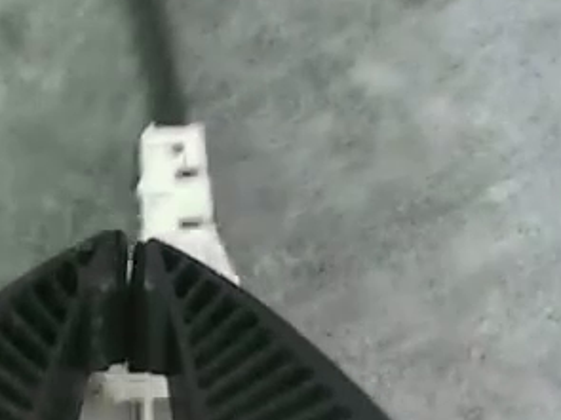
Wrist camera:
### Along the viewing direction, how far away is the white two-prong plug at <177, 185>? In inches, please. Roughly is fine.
approx. 5 in

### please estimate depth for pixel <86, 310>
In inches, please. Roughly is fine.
approx. 5 in

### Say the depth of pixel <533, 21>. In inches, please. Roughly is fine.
approx. 6 in

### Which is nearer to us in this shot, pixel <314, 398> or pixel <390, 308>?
pixel <314, 398>

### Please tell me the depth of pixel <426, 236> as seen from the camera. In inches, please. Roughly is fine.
approx. 6 in

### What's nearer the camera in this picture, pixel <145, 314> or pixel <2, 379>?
pixel <2, 379>

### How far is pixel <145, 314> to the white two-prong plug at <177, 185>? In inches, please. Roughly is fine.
approx. 1 in

